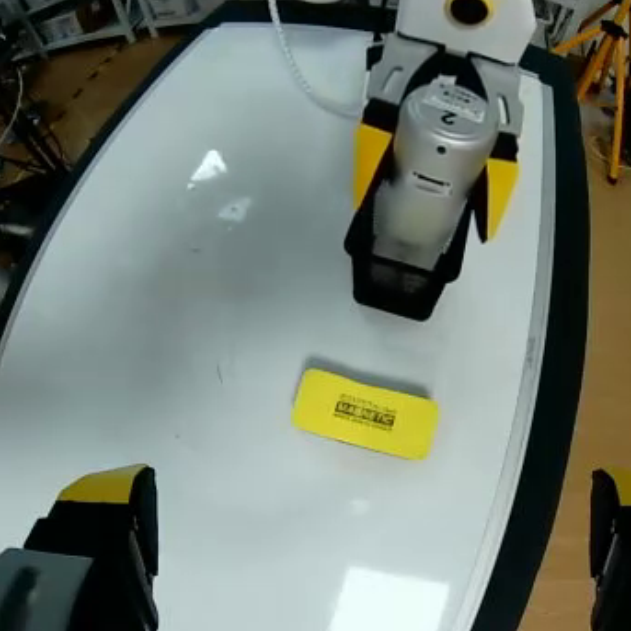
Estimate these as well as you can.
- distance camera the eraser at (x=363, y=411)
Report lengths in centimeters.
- 28.7 cm
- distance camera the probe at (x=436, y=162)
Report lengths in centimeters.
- 17.2 cm
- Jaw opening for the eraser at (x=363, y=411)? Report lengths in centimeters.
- 4.7 cm
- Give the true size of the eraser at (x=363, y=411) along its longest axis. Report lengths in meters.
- 0.110 m
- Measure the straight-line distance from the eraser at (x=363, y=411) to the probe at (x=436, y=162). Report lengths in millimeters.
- 190 mm
